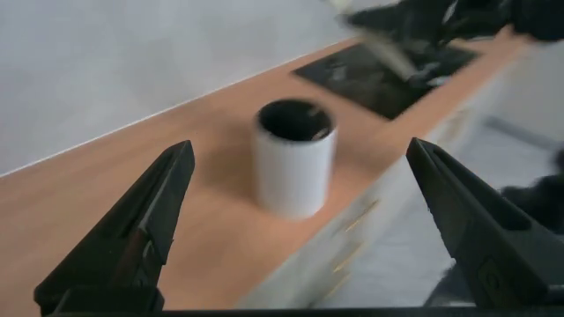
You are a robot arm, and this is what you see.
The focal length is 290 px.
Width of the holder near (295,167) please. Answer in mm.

Probably around 141 mm.

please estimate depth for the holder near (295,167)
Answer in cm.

49.2 cm from the camera.

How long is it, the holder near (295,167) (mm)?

Approximately 232 mm.

